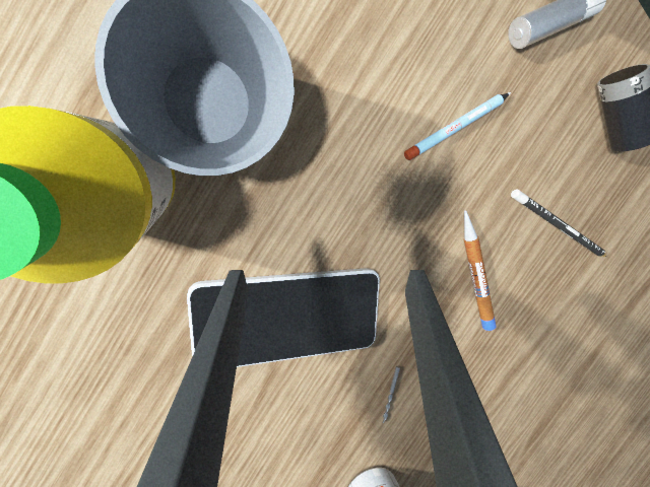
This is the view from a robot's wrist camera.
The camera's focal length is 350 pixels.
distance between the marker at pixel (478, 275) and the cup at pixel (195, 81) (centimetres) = 26.4
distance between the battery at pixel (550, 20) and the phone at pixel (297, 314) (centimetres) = 28.1
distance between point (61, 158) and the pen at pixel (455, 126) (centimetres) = 24.5
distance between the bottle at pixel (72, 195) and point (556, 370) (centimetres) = 45.9
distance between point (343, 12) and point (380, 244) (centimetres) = 16.4
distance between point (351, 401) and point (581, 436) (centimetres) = 32.9
